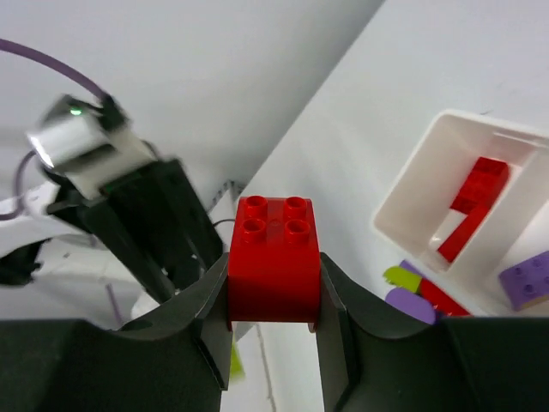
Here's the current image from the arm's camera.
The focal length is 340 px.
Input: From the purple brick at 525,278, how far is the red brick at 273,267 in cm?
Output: 28.0 centimeters
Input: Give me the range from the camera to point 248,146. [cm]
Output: 88.2 centimeters
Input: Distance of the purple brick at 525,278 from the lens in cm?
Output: 28.9 centimeters
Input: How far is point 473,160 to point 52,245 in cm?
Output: 59.6 centimeters
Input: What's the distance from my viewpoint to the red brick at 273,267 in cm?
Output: 11.4 centimeters
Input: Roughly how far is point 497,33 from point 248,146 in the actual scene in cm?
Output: 58.9 centimeters
